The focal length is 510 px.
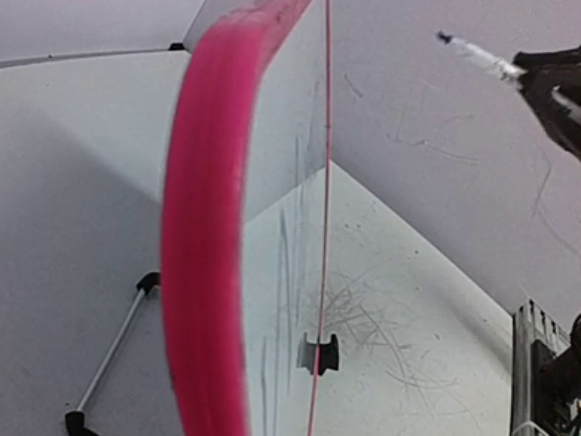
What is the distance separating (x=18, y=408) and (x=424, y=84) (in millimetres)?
691

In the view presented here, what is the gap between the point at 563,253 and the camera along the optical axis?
72.6 centimetres

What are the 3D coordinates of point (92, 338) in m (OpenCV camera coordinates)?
(-0.132, 0.080, 0.313)

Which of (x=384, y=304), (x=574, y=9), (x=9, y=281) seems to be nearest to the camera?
(x=9, y=281)

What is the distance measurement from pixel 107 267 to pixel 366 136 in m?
0.53

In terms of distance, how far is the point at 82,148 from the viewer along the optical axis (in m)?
0.47

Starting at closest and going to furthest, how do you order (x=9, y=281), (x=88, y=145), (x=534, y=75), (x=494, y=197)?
(x=534, y=75) < (x=9, y=281) < (x=88, y=145) < (x=494, y=197)

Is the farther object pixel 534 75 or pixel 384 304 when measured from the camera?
pixel 384 304

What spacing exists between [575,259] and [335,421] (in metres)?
0.55

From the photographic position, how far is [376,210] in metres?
0.75

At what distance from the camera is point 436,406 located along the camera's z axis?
0.47m

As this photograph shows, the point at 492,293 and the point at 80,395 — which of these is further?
the point at 492,293

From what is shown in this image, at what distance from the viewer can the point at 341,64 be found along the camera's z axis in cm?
78.6

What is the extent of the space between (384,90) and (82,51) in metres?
0.46

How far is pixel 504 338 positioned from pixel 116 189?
564 mm

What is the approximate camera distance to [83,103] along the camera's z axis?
0.53 m

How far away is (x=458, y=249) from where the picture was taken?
793 mm

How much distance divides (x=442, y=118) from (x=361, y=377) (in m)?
0.46

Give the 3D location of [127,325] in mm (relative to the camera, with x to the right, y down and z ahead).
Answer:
(-115, 75, 338)

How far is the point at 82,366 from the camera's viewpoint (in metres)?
0.29

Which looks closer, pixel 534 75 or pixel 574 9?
pixel 534 75

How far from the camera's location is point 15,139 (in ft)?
1.38

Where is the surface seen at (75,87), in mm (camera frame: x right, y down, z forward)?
(-250, -157, 545)
